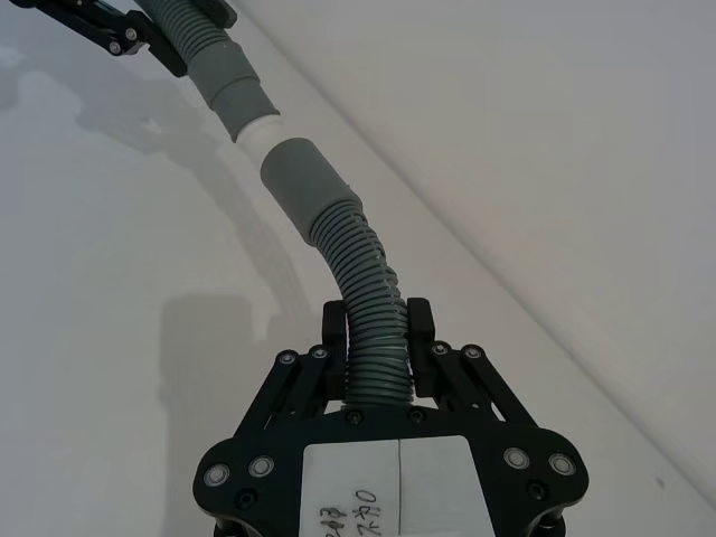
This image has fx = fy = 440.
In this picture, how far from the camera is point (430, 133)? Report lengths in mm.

It's about 427 mm away.

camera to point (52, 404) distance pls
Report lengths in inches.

9.0 in or so.

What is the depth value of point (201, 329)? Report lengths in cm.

28.0 cm, roughly.

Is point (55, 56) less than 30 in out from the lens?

Yes

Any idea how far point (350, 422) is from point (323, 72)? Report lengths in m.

It comes to 0.438 m.

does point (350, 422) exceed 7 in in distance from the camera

No

